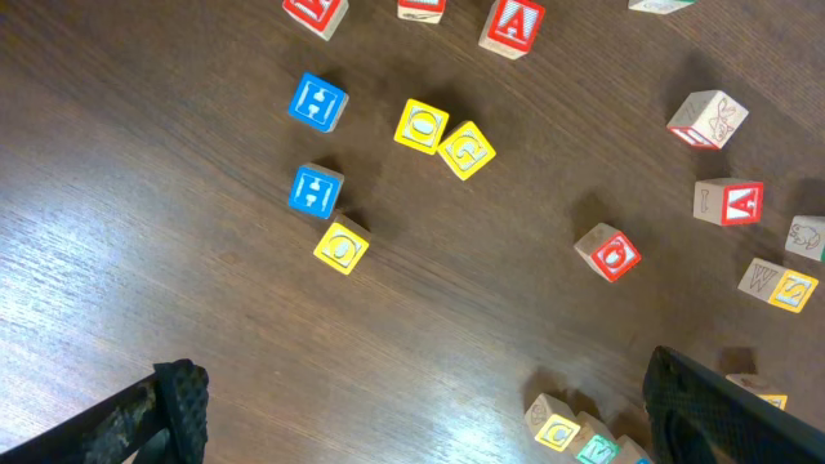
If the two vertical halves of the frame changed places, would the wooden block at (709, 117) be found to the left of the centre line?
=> yes
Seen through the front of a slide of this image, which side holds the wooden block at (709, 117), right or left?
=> right
